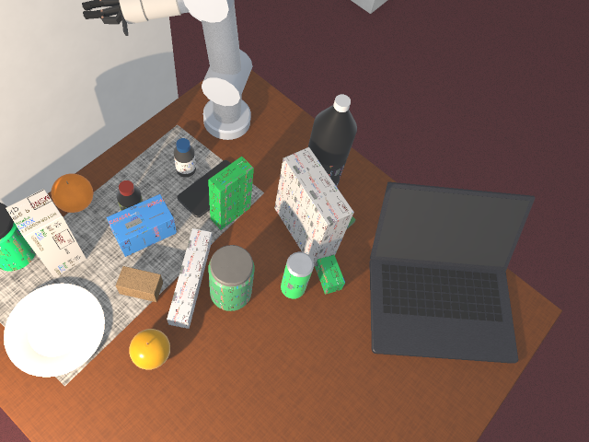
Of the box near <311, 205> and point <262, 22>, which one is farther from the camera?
Point <262, 22>.
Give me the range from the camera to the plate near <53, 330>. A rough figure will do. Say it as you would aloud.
One thousand eighty-six millimetres.
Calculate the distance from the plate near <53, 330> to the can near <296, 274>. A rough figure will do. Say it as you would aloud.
Four hundred ninety-one millimetres.
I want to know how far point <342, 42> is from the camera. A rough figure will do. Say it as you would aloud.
Two thousand three hundred seventy-four millimetres.
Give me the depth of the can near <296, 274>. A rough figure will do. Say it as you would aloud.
One thousand fifty-nine millimetres.
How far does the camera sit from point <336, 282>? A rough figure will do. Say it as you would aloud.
One thousand one hundred fifty-six millimetres.
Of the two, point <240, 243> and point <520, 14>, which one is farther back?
Point <520, 14>.
